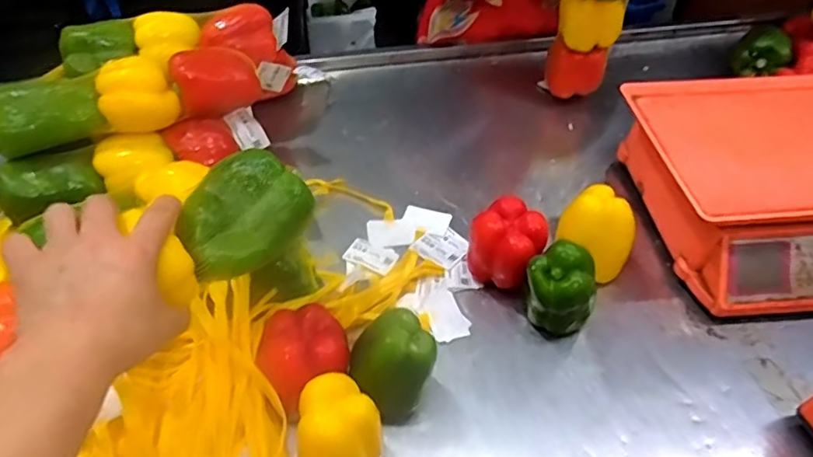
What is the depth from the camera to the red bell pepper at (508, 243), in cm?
64.8
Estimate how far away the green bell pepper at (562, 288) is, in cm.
60.7
